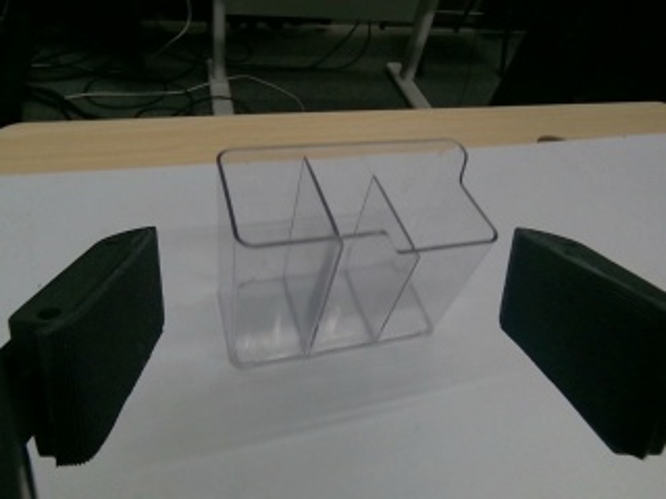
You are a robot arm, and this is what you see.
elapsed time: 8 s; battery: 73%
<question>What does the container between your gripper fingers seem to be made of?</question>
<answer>Clear plastic</answer>
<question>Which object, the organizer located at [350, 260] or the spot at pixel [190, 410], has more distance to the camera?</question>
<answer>The spot at pixel [190, 410].</answer>
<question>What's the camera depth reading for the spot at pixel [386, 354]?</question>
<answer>26.7 cm.</answer>
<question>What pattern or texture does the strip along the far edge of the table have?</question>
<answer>It has a light tan, wood-like finish.</answer>
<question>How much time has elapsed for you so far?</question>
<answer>8 seconds</answer>
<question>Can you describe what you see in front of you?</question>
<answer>A clear container with compartments sits on a white surface between two dark gripper fingers, with cables and metal legs on the floor behind.</answer>
